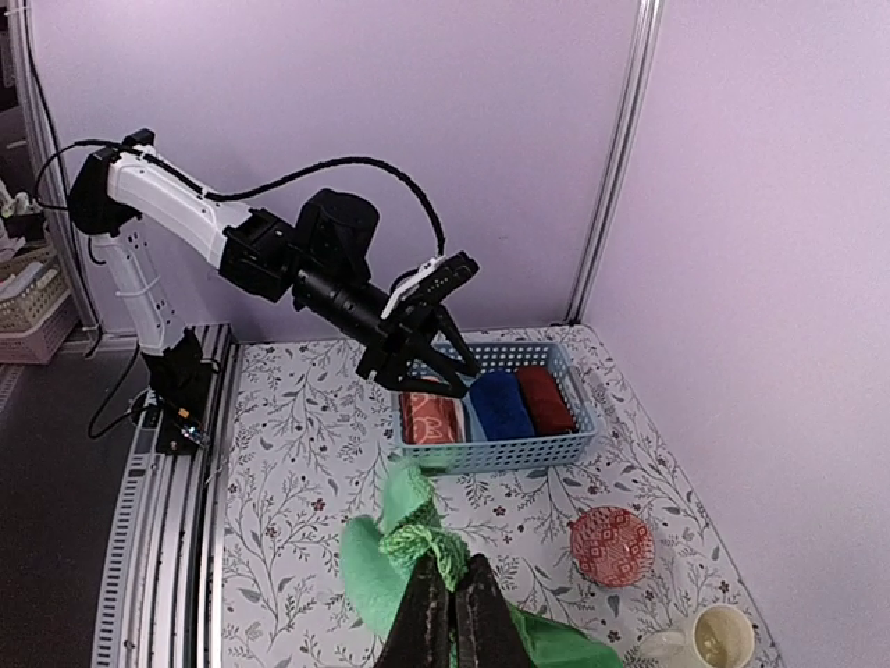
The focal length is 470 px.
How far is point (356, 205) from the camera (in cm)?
42.8
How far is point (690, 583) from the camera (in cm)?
53.8
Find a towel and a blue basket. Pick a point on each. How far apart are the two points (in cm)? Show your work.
Towel: pixel (495, 395), depth ~ 72.2 cm
Blue basket: pixel (548, 451), depth ~ 66.0 cm
Gap in the image plane ~ 10.3 cm
Depth gap = 72.2 - 66.0 = 6.2 cm
Total distance = sqrt(gap in the image plane**2 + depth gap**2) = sqrt(10.3**2 + 6.2**2) = 12.0 cm
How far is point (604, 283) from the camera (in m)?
0.924
